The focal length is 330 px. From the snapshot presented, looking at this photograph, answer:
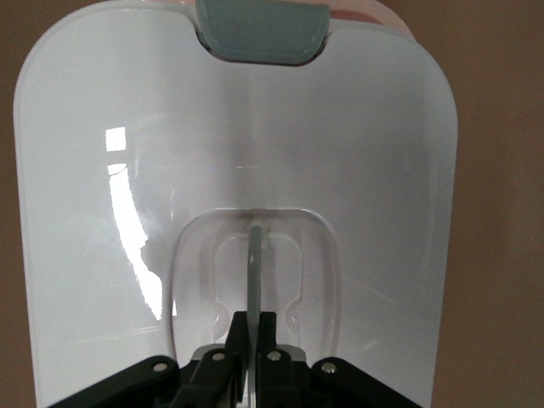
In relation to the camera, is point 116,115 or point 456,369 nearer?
point 116,115

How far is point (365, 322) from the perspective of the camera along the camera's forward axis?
0.681ft

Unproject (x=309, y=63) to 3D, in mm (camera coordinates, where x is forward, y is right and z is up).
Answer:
(175, 19, 77)

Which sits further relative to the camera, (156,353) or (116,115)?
(156,353)

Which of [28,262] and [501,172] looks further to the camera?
[501,172]

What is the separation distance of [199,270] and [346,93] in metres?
0.13

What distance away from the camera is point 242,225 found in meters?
0.19

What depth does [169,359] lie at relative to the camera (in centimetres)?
11.4

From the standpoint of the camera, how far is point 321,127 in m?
0.18

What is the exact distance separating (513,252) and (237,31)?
396 millimetres

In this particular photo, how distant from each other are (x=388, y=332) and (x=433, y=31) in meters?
0.31

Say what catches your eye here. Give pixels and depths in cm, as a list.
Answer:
- thin upright handle (254,272): 16.5 cm

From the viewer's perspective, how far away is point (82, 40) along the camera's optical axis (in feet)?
0.52

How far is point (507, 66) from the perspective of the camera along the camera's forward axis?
1.167ft

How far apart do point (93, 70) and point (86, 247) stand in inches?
3.64

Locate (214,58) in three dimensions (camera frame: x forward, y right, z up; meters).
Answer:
(0.169, -0.031, 0.077)

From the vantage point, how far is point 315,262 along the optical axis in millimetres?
200

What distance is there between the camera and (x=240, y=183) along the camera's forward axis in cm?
18.6
